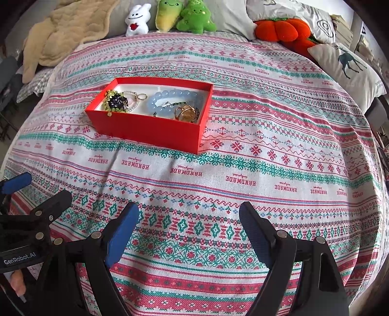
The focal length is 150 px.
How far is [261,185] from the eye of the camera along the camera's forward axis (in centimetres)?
18.2

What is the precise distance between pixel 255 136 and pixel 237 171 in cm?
7.1

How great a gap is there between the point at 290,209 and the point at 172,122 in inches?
7.65

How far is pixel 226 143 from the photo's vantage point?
208 millimetres

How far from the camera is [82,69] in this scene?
35.6 centimetres

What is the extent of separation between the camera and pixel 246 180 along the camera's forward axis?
186 mm

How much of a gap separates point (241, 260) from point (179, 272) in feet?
0.226

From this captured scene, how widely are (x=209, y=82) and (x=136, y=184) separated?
0.242 meters

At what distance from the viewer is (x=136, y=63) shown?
0.319 metres

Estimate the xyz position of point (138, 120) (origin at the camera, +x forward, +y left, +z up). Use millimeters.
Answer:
(174, 65, 56)

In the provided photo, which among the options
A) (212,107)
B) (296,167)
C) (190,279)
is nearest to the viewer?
(190,279)

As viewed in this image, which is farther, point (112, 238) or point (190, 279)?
point (190, 279)

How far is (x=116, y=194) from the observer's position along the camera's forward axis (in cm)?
17.7

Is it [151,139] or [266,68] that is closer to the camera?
[151,139]

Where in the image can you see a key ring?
[142, 96]

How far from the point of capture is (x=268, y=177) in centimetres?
18.7

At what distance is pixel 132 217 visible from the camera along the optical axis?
0.101 meters

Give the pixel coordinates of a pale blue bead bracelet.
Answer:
(170, 100)

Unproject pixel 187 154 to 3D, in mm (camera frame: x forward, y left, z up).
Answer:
(202, 4, 13)
